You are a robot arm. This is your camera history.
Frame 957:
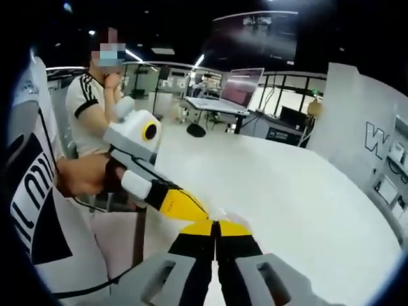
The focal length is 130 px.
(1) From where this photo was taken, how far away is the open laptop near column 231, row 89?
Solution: Estimated at 749 mm.
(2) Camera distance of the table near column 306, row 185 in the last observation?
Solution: Close to 381 mm.
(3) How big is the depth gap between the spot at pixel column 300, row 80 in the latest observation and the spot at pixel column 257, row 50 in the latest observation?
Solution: By about 2423 mm.
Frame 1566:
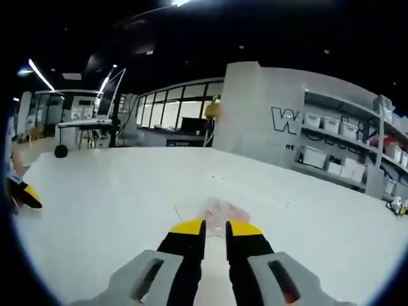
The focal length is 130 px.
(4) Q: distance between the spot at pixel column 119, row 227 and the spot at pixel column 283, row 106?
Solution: The distance is about 2780 mm.
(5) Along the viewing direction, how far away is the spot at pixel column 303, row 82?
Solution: 1881 mm or so.
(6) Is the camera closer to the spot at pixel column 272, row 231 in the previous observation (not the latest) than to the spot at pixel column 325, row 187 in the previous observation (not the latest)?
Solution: Yes
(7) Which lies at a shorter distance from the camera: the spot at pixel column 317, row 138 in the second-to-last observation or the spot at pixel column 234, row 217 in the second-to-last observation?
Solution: The spot at pixel column 234, row 217 in the second-to-last observation, it seems.
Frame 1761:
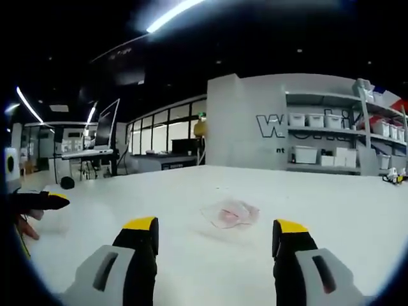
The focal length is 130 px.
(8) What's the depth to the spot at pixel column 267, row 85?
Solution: It's 2376 mm away.
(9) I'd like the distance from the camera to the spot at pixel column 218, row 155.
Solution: That's 2916 mm.
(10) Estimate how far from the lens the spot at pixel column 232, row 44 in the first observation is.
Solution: I'd estimate 549 mm.
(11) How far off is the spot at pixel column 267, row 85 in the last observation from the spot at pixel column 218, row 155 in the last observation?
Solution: About 1866 mm.
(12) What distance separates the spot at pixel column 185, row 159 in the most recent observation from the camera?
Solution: The spot at pixel column 185, row 159 in the most recent observation sits about 2603 mm away.
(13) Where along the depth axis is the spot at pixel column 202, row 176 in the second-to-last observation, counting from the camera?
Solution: 405 mm.
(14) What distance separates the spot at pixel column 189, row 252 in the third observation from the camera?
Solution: Roughly 149 mm from the viewpoint.
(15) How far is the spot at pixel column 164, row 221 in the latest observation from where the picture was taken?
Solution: Maybe 225 mm.
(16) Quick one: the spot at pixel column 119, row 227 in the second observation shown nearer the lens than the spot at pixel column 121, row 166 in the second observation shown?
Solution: Yes
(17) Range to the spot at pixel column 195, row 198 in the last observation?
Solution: It's 365 mm away.
